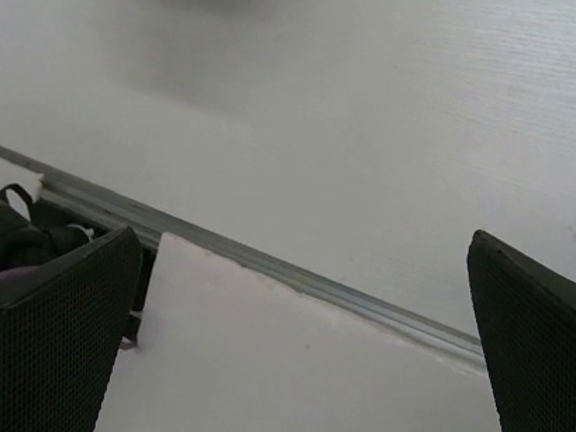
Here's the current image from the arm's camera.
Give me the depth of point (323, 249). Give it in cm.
It's 50.2 centimetres away.
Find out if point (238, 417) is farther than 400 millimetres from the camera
Yes.
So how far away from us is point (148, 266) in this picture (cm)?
60.6 centimetres, roughly.
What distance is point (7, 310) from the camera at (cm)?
Looks like 9.6 centimetres.
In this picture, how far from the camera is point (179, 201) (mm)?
The depth is 584 millimetres.
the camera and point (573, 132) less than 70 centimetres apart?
Yes.
